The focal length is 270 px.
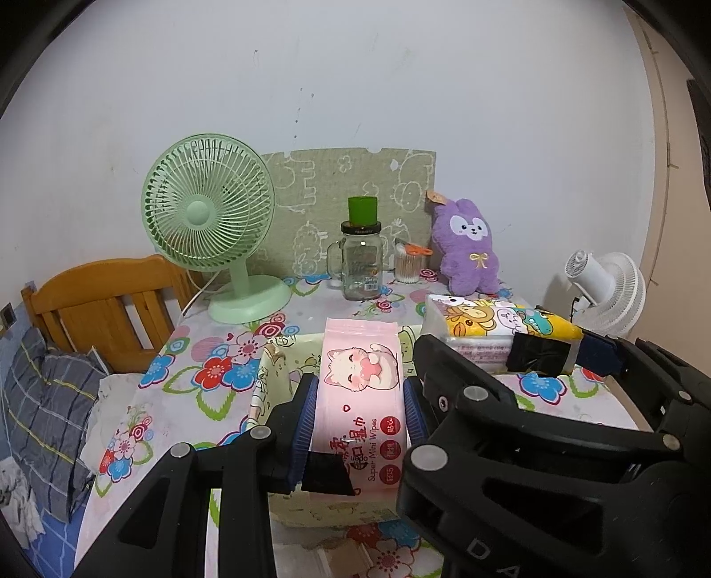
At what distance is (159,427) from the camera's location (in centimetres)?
25.3

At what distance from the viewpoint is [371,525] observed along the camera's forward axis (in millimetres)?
181

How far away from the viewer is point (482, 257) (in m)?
0.508

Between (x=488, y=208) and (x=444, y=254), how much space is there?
20.2 cm

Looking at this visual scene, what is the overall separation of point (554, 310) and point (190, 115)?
1.207 metres

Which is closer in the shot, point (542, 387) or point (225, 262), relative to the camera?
point (542, 387)

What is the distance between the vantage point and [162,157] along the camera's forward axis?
26.6 cm

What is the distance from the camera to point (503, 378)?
323 mm

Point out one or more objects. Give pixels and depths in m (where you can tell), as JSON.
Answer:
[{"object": "cream patterned fabric box", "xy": [275, 369], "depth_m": 0.240}, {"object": "wooden headboard", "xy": [102, 307]}, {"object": "plaid pillow", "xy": [49, 409]}]

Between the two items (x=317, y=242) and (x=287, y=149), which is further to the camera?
(x=317, y=242)

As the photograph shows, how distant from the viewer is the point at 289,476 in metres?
0.062

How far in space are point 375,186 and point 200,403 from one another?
1.709 ft

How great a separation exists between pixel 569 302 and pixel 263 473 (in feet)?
3.527

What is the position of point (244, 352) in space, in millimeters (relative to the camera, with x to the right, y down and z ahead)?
(-173, 63, 387)

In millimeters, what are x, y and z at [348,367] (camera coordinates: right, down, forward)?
(-4, 26, 123)

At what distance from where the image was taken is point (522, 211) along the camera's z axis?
603 mm

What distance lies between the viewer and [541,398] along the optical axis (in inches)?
11.21

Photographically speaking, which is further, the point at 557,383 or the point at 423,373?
the point at 557,383
